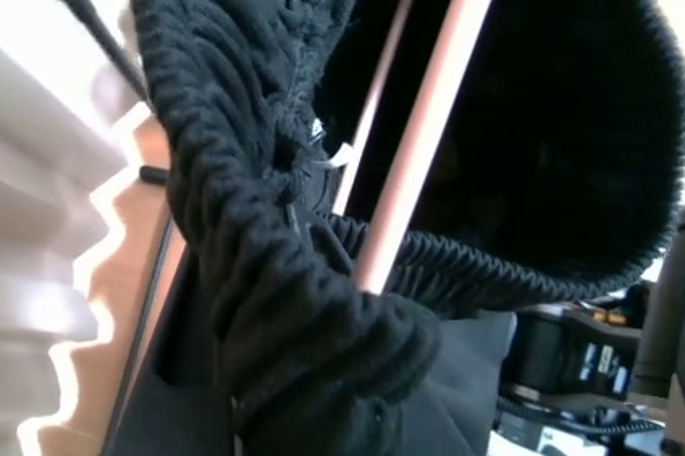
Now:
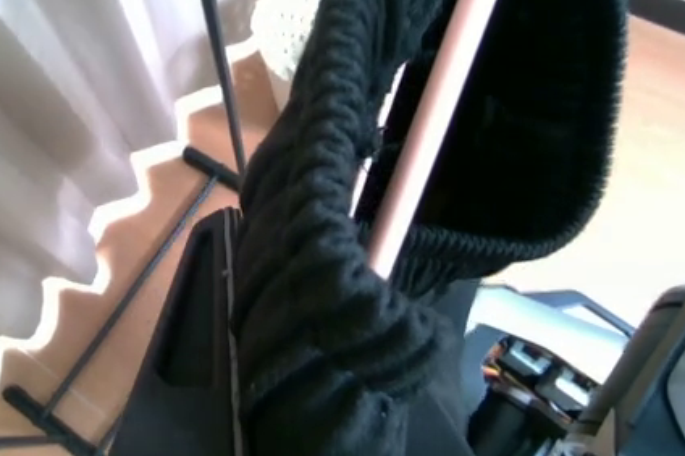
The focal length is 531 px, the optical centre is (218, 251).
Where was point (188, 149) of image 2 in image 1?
[143, 169]
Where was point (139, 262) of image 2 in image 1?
[137, 296]
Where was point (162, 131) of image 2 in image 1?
[111, 162]
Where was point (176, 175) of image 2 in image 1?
[141, 198]
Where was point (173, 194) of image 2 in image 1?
[145, 218]
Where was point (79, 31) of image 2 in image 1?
out of view
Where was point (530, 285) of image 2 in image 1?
hidden
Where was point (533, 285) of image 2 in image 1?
hidden
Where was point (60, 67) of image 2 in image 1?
out of view
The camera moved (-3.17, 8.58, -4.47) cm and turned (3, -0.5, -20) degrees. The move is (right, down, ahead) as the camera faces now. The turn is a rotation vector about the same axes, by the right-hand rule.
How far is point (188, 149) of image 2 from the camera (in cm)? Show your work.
In image 1: (143, 169)
Lens distortion: small
With the camera's turn undone = (143, 169) rotated by (-3, 0.5, 20) degrees = (176, 177)
Shift in y = 177 − 149 = 28 px
Pixels from centre = 177 − 251 = -74 px
Depth = (focal length × move down − pixels from centre × move ahead) / shift = (531 × 8.58 − (-74) × (-4.47)) / 28 = (4555.98 − 330.78) / 28 = 4225.2 / 28 = 150.9 cm
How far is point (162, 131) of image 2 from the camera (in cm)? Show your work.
In image 1: (111, 162)
Lens distortion: small
With the camera's turn undone = (111, 162) rotated by (-3, 0.5, 20) degrees = (148, 160)
Shift in y = 160 − 131 = 29 px
Pixels from centre = 160 − 251 = -91 px
Depth = (focal length × move down − pixels from centre × move ahead) / shift = (531 × 8.58 − (-91) × (-4.47)) / 29 = (4555.98 − 406.77) / 29 = 4149.21 / 29 = 143.1 cm
